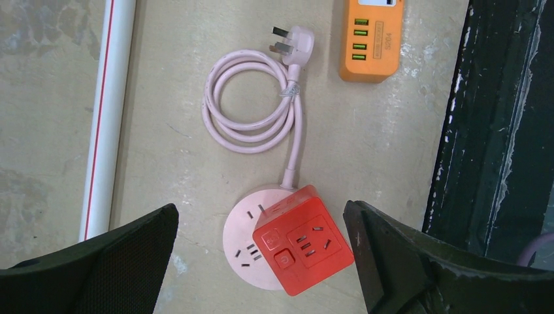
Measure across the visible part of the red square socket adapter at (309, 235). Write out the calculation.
True size ≈ 5.8 cm
Edges: (267, 261), (334, 221)
Size in the image = √((334 - 267)² + (261 - 221)²) = 78 px
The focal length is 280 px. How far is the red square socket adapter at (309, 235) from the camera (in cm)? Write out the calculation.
Depth = focal length × true size / size in the image = 280 × 5.8 / 78 = 20.8 cm
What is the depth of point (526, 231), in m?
0.280
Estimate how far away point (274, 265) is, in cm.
21.2
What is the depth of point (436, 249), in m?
0.086
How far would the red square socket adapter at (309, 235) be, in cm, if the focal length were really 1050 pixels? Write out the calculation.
Depth = focal length × true size / size in the image = 1050 × 5.8 / 78 = 78.1 cm
